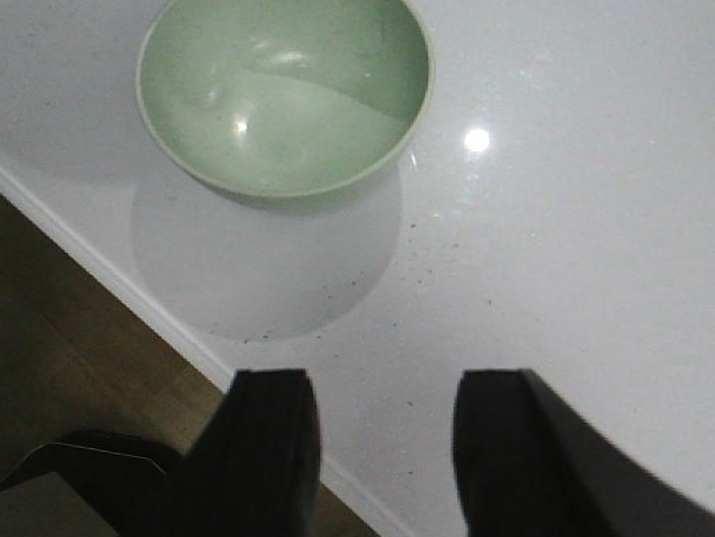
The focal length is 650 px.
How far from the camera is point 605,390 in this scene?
0.993ft

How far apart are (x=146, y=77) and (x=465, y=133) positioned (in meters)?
0.165

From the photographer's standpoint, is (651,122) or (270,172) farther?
(651,122)

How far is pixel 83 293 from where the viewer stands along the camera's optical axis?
3.478 feet

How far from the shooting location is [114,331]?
1.037 metres

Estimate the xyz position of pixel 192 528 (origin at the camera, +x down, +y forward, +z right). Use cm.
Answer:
(3.0, 7.9, -1.9)

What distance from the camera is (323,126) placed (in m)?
0.337

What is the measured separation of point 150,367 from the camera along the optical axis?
3.333 feet

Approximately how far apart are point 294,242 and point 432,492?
0.438 ft

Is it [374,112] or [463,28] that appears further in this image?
[463,28]

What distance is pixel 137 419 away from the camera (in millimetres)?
989

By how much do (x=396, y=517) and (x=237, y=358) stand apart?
10.0cm

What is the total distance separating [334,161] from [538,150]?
0.111 meters

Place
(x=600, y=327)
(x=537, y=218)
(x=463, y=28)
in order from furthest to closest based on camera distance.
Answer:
(x=463, y=28) > (x=537, y=218) > (x=600, y=327)

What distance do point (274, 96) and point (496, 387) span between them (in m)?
0.268

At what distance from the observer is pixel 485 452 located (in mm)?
91

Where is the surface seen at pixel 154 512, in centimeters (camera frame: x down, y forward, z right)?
(2.9, 8.2, -2.5)

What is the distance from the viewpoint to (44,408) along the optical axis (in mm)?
997

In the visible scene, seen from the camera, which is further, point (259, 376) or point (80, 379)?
point (80, 379)

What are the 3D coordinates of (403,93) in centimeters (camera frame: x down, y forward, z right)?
(-8.4, 31.2, 2.2)

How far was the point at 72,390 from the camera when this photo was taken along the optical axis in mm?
1006

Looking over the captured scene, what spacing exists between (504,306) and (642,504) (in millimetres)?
244

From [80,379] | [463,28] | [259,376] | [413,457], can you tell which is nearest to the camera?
[259,376]
